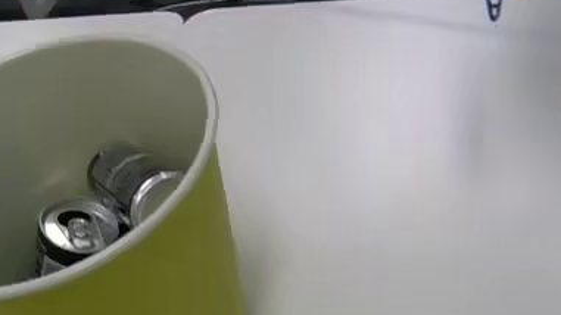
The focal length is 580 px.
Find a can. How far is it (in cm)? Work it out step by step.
Position in the image: (68, 231)
Edge pixels: (37, 246), (112, 212)
Size in the image = sqrt((112 - 37)**2 + (246 - 212)**2) = 82 px
Actual size ~ 5.4 cm
Depth = focal length * actual size / size in the image = 580 * 5.4 / 82 = 38.2 cm
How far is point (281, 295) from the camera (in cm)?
51.2
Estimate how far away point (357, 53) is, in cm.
70.1
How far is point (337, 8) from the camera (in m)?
0.767
